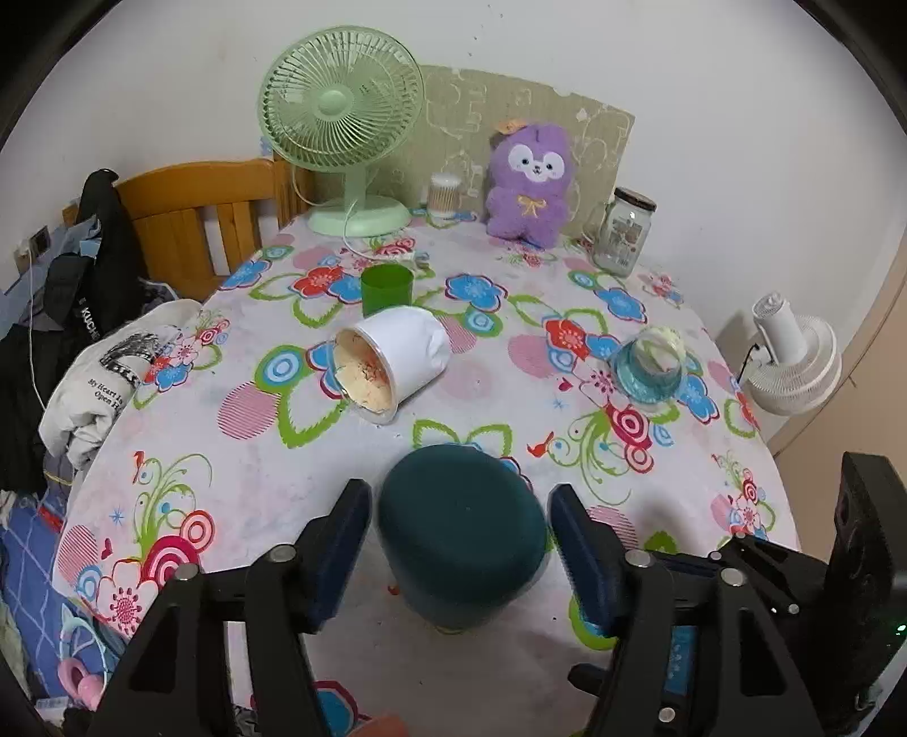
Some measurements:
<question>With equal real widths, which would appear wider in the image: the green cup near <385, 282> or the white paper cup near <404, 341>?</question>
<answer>the white paper cup</answer>
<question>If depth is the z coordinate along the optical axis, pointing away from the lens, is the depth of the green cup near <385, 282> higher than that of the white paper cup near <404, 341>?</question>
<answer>yes</answer>
